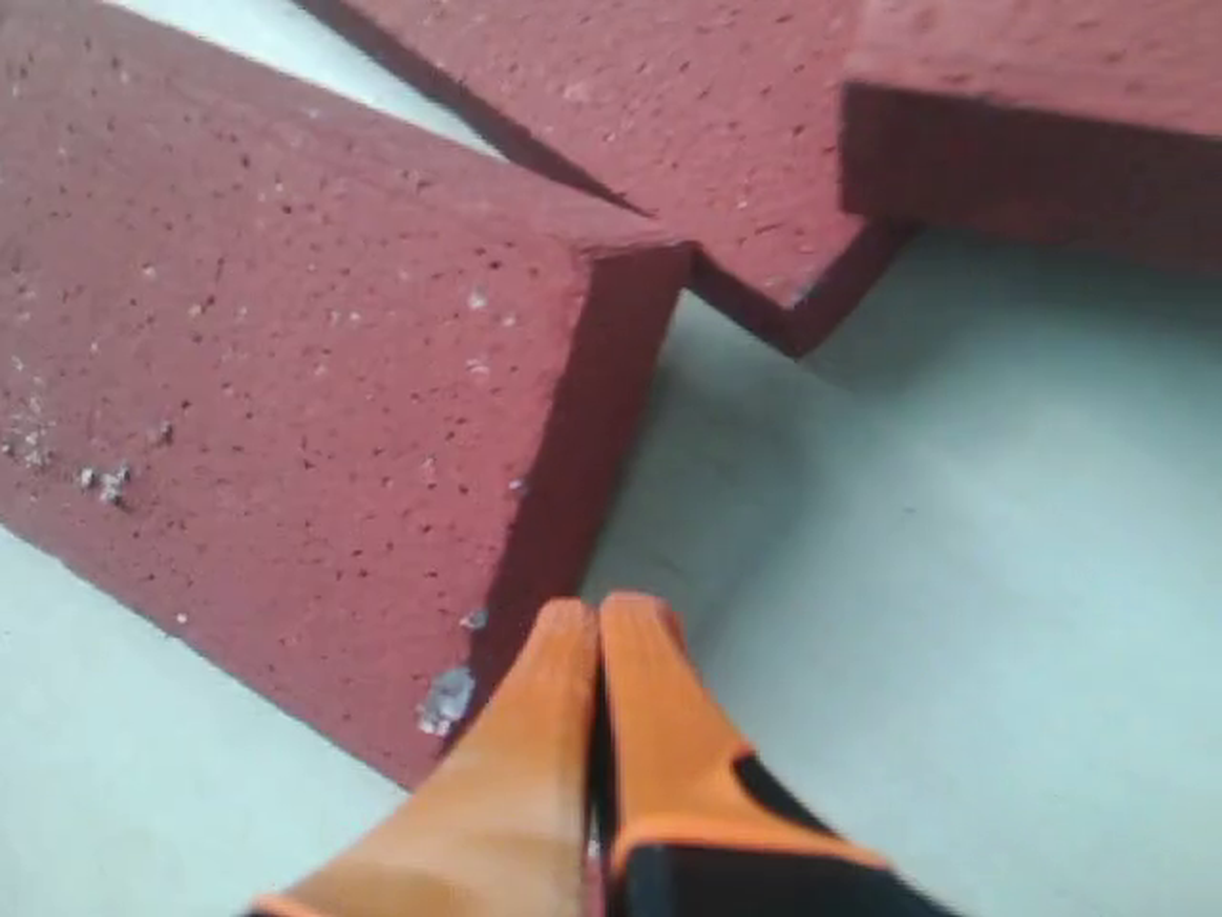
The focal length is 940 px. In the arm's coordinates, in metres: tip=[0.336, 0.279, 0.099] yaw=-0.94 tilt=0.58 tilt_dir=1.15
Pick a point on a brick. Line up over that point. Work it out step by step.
Brick: at (358, 348)
Spot straight below the gripper: (743, 615)
Offset right in the picture ≈ -0.059 m
Offset up in the picture ≈ 0.052 m
Picture right, in the arm's axes = (cos(yaw), sin(yaw)) = (cos(-0.94), sin(-0.94)) = (0.590, -0.808)
Picture up, in the arm's axes = (-sin(yaw), cos(yaw)) = (0.808, 0.590)
Move = offset right × picture right + offset up × picture up = -0.059 × (0.590, -0.808) + 0.052 × (0.808, 0.590) = (0.007, 0.078) m
Target = tip + move = (0.336, 0.279) + (0.007, 0.078) = (0.343, 0.357) m
Length of the move = √(0.007² + 0.078²) = 0.078 m
Lined up before the move (within 0.02 m)? 0.078 ≥ 0.02, so no
